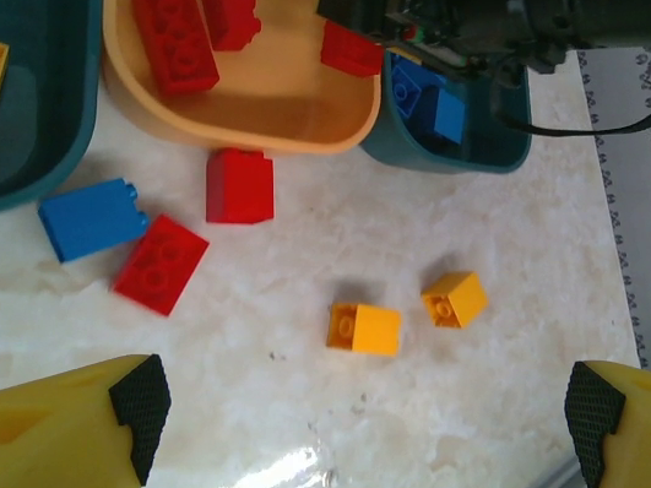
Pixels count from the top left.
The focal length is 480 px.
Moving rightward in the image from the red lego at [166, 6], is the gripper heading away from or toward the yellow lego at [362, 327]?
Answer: Toward.
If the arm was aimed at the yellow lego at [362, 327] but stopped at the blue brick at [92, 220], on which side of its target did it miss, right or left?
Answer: Left.
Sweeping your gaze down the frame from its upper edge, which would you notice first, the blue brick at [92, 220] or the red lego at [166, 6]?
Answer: The red lego.
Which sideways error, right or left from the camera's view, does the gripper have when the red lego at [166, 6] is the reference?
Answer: Right.
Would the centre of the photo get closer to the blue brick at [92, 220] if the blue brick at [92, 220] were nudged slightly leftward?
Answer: No.
